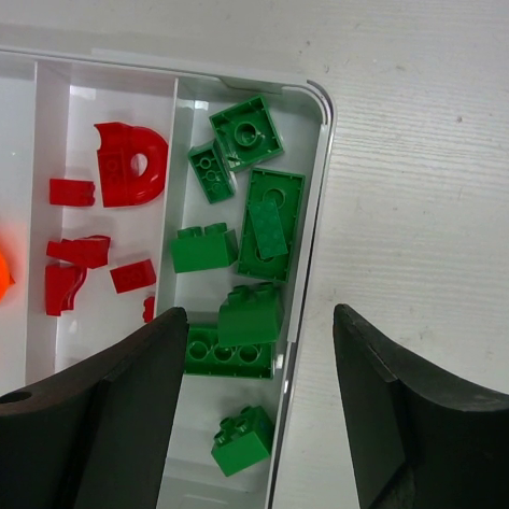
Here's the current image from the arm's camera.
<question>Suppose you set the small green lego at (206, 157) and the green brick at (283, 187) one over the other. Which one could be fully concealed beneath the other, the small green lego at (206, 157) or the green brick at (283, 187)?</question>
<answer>the small green lego</answer>
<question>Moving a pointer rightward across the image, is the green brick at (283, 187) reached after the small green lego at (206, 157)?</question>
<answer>yes</answer>
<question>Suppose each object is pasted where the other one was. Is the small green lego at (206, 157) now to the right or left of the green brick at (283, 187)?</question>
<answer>right</answer>
